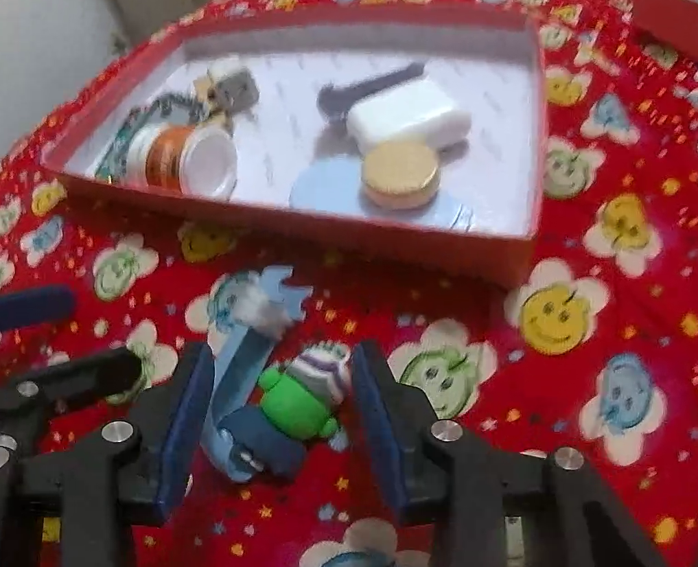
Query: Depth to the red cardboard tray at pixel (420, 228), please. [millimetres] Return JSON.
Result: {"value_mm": 135}
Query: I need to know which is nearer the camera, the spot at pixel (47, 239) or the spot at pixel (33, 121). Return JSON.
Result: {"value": "spot at pixel (47, 239)"}
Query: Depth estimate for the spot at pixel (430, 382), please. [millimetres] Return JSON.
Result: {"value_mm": 141}
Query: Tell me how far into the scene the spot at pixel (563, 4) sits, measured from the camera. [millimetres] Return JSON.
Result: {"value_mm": 315}
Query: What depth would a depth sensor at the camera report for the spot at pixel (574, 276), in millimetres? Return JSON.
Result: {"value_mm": 149}
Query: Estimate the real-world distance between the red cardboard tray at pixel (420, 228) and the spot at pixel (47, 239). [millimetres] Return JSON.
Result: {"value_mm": 231}
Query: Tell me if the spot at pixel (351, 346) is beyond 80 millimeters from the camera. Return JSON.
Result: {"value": true}
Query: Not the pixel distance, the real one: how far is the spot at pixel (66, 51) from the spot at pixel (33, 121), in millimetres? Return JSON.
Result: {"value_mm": 276}
